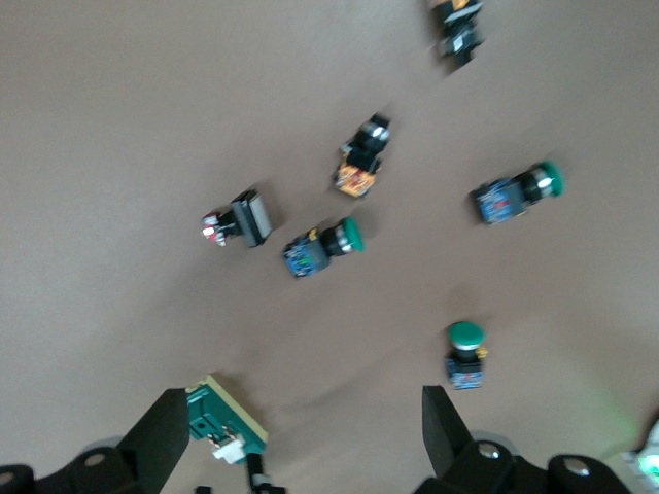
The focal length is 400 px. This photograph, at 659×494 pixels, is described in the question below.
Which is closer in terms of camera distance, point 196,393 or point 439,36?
point 439,36

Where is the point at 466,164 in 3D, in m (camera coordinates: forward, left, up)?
(0.397, -0.135, 0.085)

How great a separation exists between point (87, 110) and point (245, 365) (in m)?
0.320

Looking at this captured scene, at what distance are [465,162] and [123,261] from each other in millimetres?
374

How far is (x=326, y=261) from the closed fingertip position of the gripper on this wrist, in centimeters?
24.2

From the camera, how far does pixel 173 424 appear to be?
0.135m

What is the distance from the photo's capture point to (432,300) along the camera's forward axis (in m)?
0.454

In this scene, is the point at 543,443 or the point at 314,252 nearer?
the point at 314,252

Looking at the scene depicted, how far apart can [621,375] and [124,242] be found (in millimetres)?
619

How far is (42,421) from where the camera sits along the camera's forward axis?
50.7cm

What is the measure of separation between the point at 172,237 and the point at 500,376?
426mm

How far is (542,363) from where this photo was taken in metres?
0.494

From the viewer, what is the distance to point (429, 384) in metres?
0.501

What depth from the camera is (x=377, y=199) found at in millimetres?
408

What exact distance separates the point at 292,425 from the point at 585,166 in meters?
0.458

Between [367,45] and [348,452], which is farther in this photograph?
[348,452]

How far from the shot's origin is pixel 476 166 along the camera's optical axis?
39.8cm

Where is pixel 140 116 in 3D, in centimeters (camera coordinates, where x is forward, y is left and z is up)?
(37.3, 18.1, 12.4)

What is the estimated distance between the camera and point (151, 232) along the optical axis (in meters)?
0.416

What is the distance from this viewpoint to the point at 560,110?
0.380 meters

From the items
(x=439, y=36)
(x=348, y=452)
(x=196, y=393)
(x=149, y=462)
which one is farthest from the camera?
(x=348, y=452)

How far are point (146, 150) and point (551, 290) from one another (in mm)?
460

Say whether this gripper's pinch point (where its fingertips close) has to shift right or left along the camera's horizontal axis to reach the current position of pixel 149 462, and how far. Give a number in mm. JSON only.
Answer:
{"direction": "left", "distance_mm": 44}

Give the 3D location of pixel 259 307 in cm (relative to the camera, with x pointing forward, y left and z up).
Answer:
(45.2, 8.2, -6.6)

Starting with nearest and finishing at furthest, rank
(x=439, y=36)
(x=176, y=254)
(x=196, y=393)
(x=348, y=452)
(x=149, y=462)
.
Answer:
(x=149, y=462) → (x=439, y=36) → (x=176, y=254) → (x=196, y=393) → (x=348, y=452)

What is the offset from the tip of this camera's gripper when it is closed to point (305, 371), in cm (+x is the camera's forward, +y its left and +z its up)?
(32.4, 2.2, -9.0)

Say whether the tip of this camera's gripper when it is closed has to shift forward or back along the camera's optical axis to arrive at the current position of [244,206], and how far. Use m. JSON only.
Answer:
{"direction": "forward", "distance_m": 0.213}
